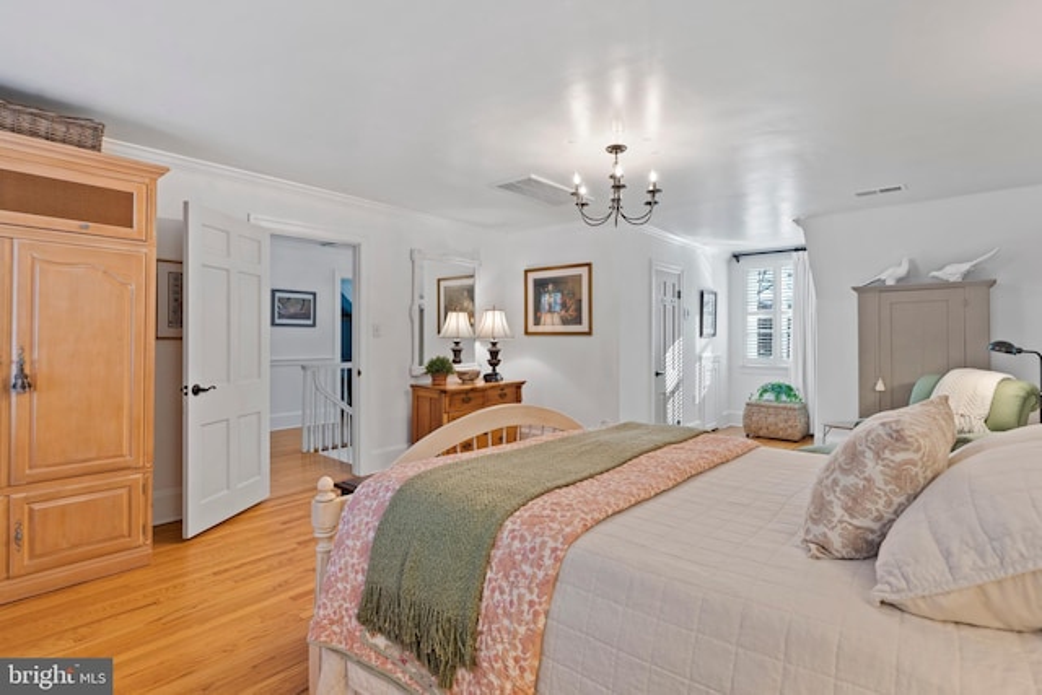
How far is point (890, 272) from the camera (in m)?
4.527
